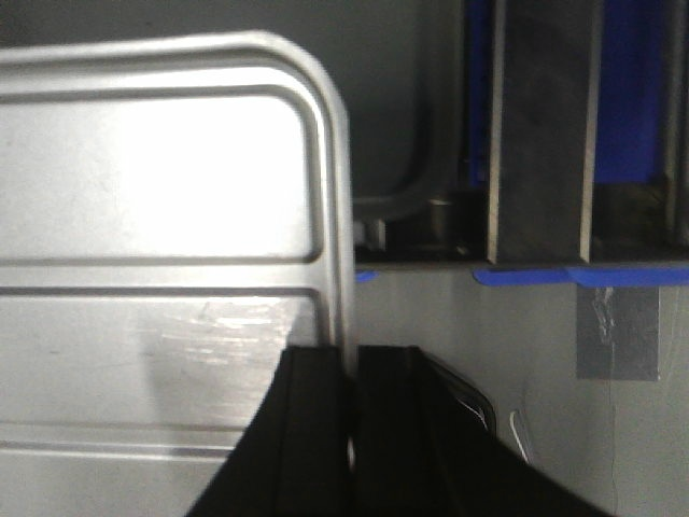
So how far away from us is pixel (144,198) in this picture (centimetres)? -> ~12.6 cm.
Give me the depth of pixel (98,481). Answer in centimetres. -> ~14.9 cm.
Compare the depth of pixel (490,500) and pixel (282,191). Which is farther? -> Pixel (282,191).
